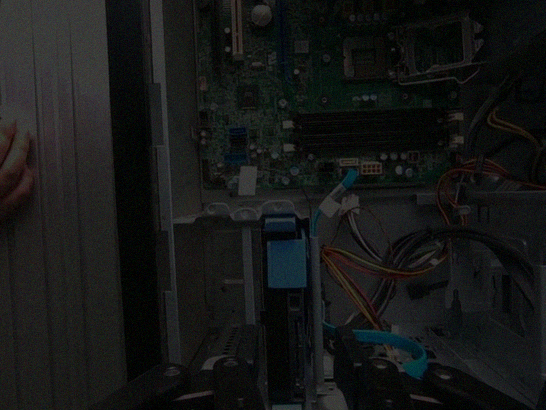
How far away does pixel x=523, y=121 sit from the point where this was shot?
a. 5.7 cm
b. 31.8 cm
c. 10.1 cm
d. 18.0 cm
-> b
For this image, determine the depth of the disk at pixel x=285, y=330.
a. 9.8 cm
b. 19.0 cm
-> b
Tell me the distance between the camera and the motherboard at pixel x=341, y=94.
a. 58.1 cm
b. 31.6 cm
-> b
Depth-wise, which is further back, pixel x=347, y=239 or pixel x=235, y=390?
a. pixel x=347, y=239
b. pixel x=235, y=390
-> a
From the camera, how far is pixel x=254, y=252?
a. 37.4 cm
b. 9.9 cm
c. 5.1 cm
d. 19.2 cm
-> d
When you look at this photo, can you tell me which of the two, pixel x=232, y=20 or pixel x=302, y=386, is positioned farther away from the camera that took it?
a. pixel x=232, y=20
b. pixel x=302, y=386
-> a
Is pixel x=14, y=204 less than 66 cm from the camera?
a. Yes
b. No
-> a
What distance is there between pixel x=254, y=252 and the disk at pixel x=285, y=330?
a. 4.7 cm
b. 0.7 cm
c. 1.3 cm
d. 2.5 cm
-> a
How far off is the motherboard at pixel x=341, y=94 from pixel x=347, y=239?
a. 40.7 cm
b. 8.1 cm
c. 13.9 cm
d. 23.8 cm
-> c
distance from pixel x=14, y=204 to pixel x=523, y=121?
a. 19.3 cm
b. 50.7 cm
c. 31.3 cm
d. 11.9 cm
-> b
